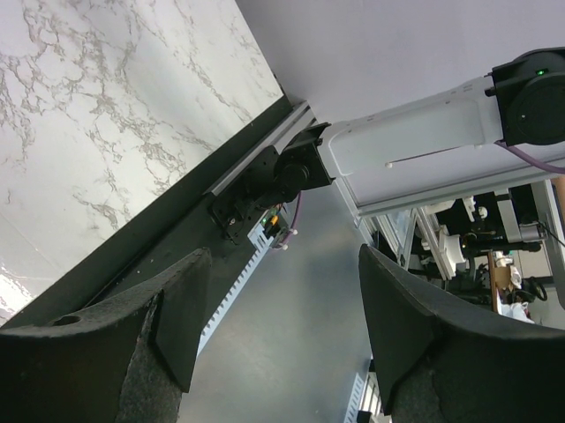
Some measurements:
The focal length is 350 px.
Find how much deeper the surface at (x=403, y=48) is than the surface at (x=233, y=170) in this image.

Approximately 10.9 centimetres.

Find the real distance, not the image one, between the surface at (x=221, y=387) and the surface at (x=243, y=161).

Approximately 31.5 centimetres.

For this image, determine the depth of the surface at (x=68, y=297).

Approximately 31.0 centimetres.

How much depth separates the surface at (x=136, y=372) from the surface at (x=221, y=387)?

Approximately 33.9 centimetres.

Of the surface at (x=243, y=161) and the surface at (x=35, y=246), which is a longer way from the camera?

The surface at (x=243, y=161).

